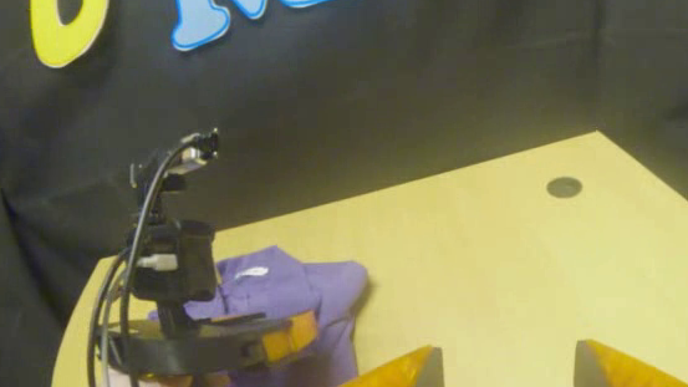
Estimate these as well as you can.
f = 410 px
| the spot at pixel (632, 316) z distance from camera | 30.1 cm |
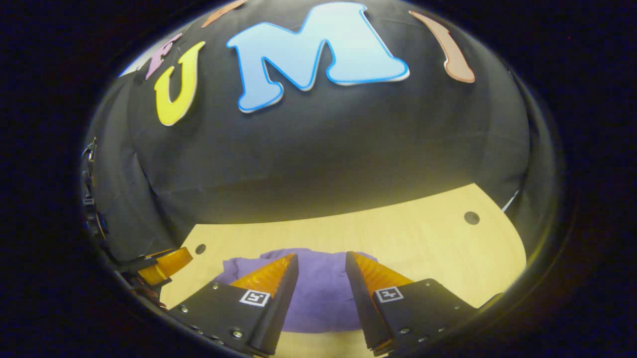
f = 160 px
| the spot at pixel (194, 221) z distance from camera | 57.9 cm |
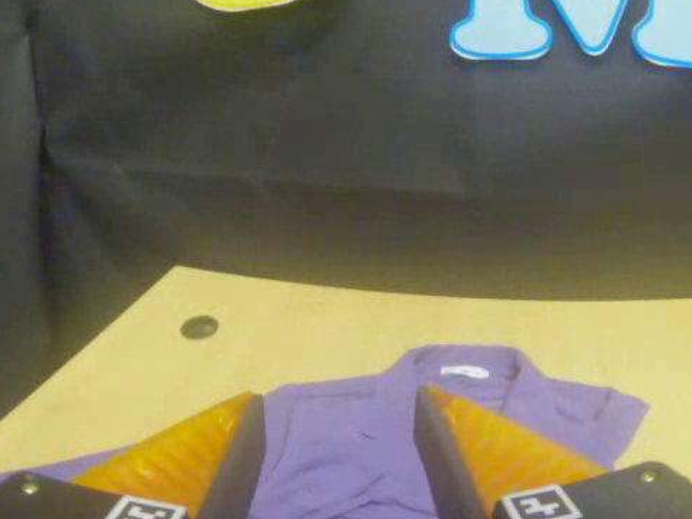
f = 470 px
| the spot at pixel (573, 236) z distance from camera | 54.8 cm |
